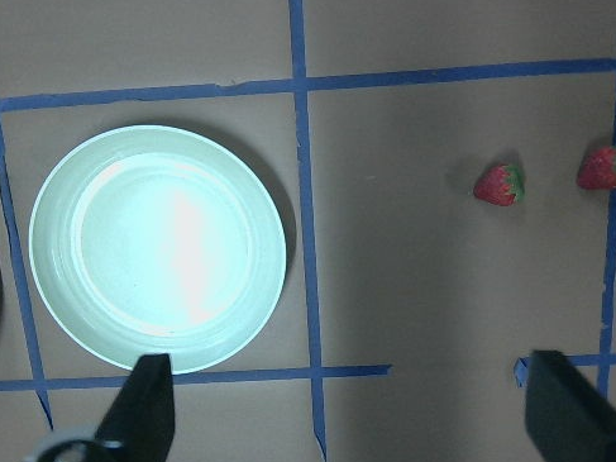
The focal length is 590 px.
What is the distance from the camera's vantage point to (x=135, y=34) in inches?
17.02

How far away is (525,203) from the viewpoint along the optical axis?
0.458m

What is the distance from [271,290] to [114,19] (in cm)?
23.3

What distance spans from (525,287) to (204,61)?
12.05 inches

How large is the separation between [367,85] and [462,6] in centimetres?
8.6

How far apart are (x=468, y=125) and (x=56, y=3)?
1.038 ft

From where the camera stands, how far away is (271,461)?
0.521 metres

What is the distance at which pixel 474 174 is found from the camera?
453mm

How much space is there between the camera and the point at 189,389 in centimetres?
50.5

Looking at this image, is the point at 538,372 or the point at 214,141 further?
the point at 214,141

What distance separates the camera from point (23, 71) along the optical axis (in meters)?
0.441

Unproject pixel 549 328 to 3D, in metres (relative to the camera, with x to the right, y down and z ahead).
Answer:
(0.197, 0.079, 0.484)

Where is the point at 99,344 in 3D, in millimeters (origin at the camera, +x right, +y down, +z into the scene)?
(-169, 92, 479)

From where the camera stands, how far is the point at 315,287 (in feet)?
1.572

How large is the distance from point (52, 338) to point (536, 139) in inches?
16.56

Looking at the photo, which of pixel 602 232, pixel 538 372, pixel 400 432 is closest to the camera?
pixel 538 372

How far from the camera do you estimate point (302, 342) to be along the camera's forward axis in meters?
0.492

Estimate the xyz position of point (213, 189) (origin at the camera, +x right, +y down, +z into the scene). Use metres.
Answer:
(-0.072, -0.032, 0.452)

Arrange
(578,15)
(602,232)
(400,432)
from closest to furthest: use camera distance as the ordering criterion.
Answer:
(578,15) < (602,232) < (400,432)

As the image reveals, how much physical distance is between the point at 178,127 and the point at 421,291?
0.231m

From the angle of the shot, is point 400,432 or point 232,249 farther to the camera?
point 400,432

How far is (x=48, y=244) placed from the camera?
0.459m

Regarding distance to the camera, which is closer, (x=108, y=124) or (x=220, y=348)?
(x=108, y=124)
